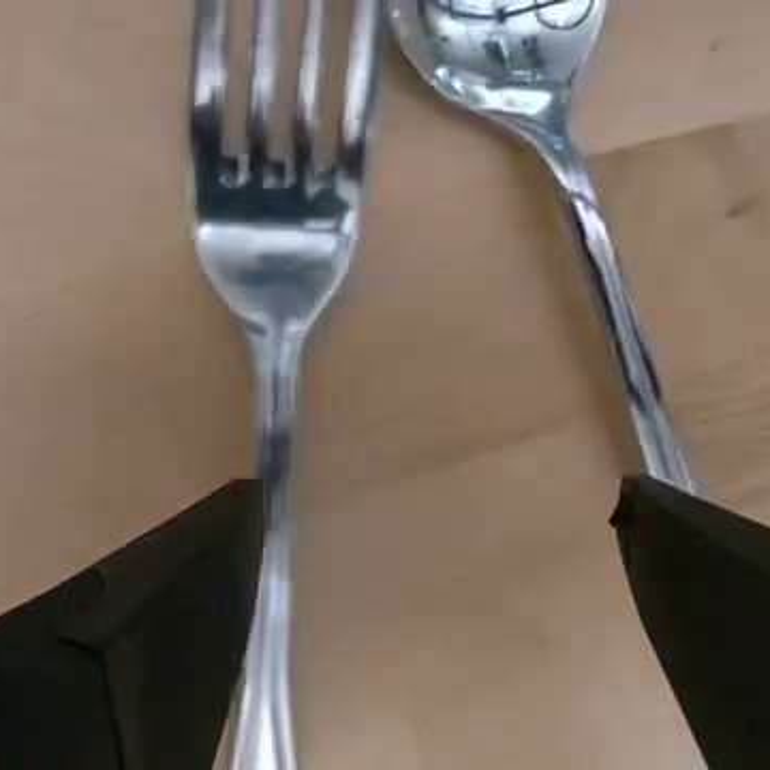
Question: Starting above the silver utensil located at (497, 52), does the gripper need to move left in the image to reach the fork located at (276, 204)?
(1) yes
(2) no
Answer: 1

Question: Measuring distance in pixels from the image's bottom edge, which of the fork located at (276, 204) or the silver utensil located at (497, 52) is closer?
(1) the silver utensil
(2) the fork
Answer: 2

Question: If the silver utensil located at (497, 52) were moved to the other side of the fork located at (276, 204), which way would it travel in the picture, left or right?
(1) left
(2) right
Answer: 1

